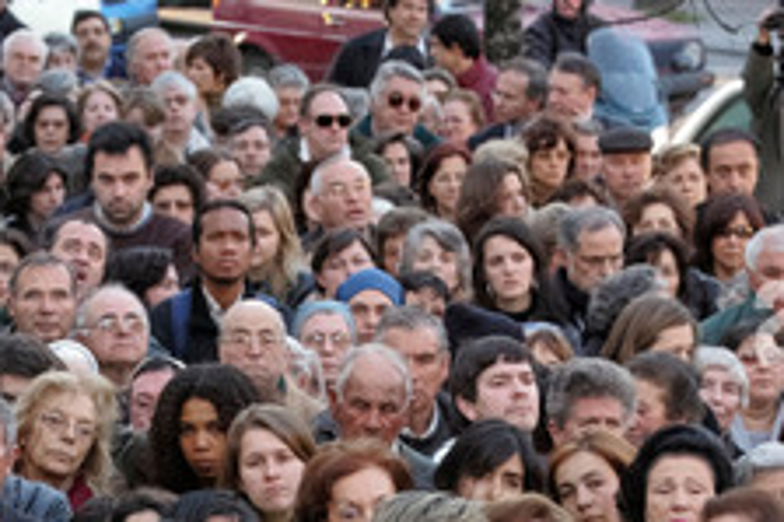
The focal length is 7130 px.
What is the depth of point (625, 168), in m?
32.781
